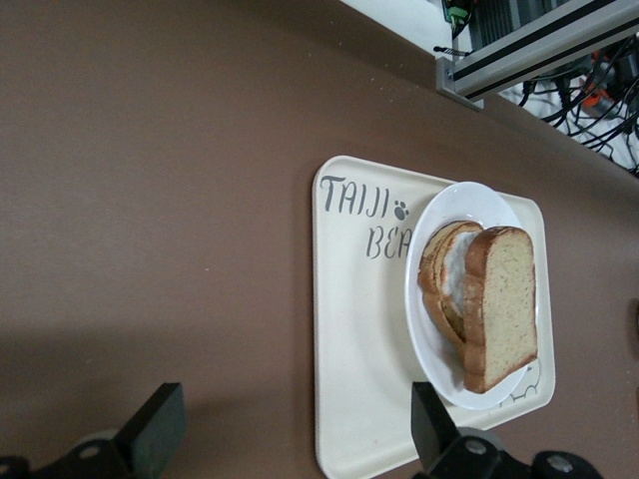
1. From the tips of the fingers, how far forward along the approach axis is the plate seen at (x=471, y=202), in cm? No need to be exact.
about 25 cm
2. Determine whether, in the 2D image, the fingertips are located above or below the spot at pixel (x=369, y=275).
below
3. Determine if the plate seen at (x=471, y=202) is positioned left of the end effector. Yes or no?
no
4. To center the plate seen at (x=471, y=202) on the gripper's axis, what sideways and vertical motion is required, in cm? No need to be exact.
17 cm to the right; 8 cm up
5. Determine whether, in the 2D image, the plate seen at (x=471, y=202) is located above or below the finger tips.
above
